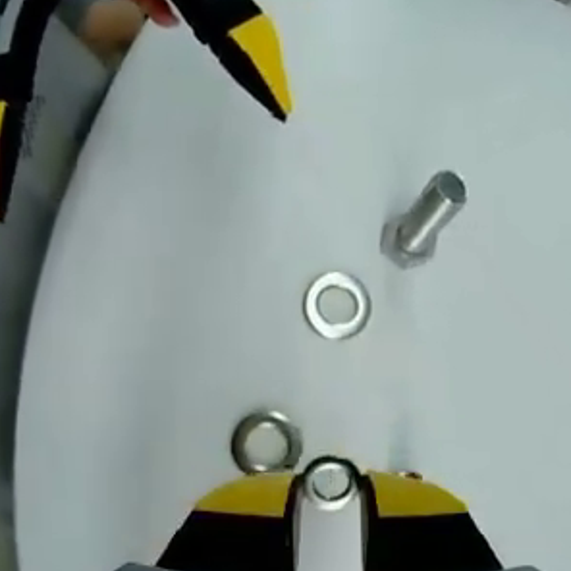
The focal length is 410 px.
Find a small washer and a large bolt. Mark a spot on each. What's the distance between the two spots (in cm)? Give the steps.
Small washer: pixel (330, 282), depth: about 22.0 cm
Large bolt: pixel (407, 238), depth: about 20.7 cm
Gap across the image: about 4.6 cm
Depth gap = 22.0 - 20.7 = 1.3 cm
Total distance = sqrt(gap across the image^2 + depth gap^2) = sqrt(4.6^2 + 1.3^2) = 4.8 cm
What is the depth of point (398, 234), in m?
0.211
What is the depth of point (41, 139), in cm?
21.1
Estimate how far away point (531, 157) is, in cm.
26.5
